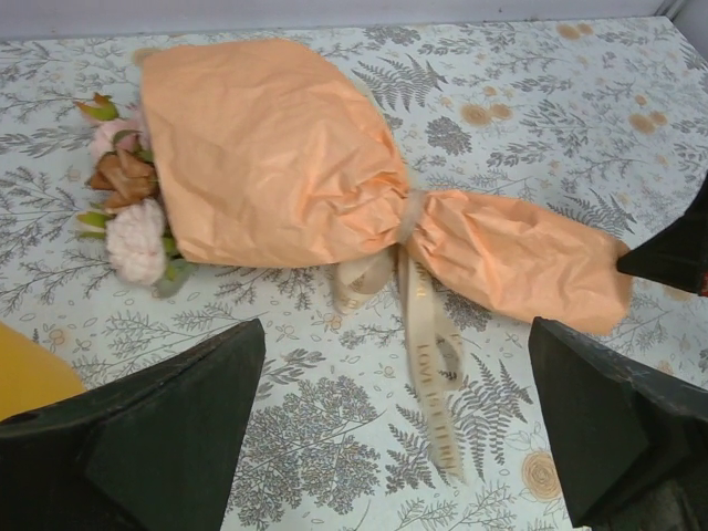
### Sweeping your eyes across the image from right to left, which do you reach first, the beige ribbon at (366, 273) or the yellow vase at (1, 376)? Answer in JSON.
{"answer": "the beige ribbon"}

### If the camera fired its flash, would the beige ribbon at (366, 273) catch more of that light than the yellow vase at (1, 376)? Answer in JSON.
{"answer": "no"}

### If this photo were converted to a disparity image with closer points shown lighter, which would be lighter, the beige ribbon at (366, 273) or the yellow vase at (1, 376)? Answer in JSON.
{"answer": "the yellow vase"}

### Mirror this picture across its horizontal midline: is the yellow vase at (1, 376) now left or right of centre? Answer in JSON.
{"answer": "left"}

